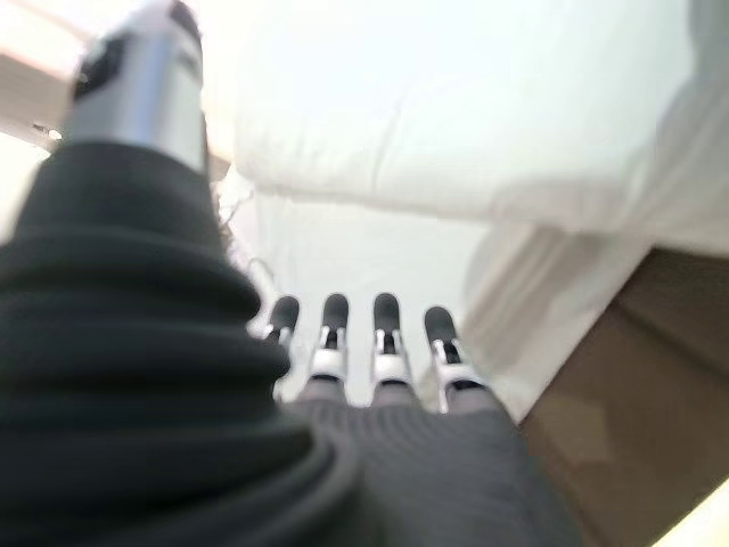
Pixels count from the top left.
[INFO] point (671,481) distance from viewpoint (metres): 0.357
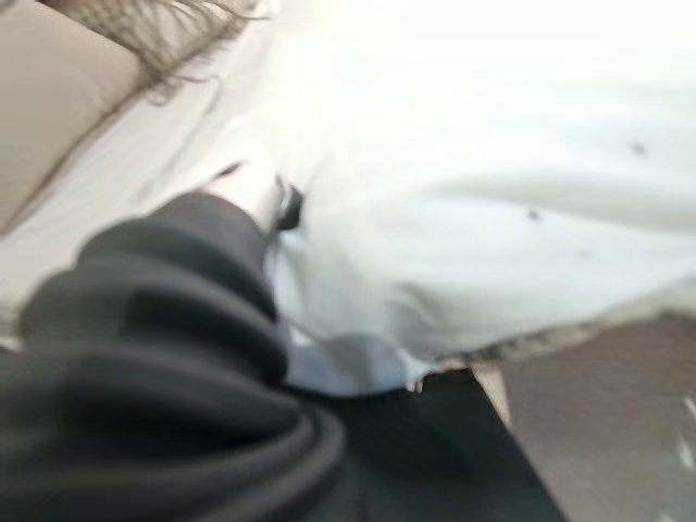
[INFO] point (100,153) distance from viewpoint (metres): 0.686
